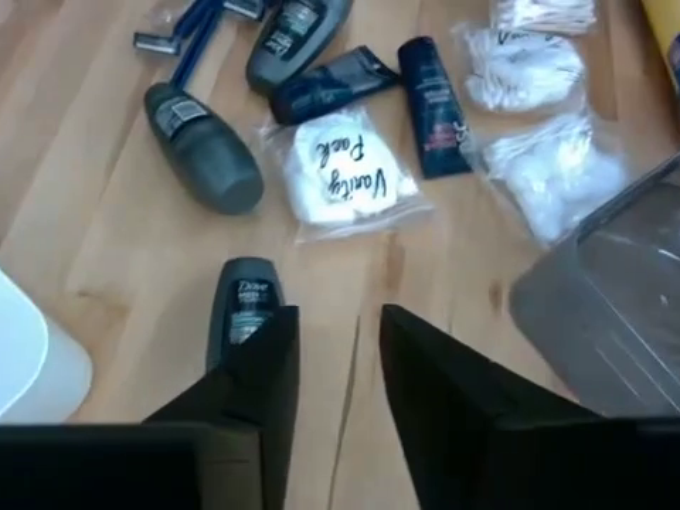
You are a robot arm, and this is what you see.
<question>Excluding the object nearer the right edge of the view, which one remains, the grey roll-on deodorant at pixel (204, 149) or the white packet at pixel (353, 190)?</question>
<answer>The grey roll-on deodorant.</answer>
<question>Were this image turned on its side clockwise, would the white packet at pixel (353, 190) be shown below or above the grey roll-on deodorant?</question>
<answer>Below.</answer>
